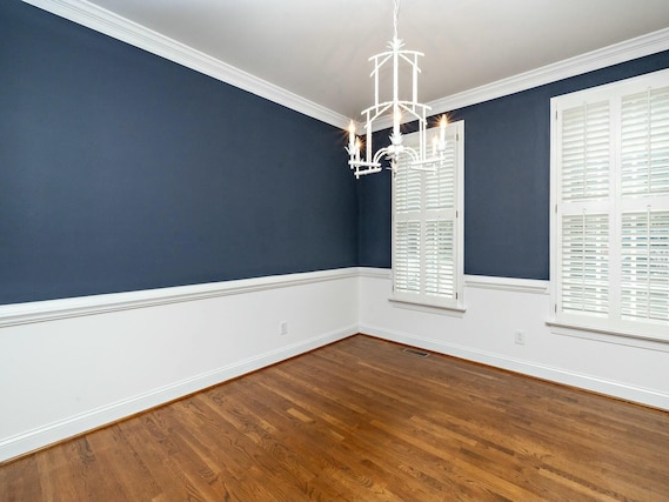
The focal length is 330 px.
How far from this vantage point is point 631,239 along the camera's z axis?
2.54 metres

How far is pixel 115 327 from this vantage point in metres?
2.26

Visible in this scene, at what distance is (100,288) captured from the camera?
219 centimetres

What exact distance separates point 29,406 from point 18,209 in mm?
1170

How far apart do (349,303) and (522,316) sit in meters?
1.95

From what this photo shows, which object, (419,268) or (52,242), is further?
(419,268)

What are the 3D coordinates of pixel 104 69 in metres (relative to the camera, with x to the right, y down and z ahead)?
(-1.57, -1.23, 2.20)

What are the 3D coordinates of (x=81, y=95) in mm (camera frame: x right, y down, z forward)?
(-1649, -1010, 2107)

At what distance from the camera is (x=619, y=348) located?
2624 mm

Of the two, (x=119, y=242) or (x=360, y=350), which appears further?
(x=360, y=350)

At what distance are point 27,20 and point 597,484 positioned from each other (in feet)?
13.5

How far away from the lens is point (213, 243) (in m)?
2.83

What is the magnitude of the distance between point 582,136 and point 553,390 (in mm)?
2154

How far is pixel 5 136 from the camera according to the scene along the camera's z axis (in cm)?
185

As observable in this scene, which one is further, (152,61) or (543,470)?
(152,61)

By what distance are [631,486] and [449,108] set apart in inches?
129

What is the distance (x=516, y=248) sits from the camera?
10.2 ft

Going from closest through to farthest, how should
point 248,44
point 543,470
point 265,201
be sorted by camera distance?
point 543,470 → point 248,44 → point 265,201

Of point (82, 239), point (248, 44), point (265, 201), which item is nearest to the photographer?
point (82, 239)

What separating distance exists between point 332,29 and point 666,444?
11.4 feet

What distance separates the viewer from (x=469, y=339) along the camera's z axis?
11.2 feet

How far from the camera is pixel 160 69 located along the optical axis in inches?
97.6

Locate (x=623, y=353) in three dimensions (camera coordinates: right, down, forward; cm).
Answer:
(230, 82, 260)
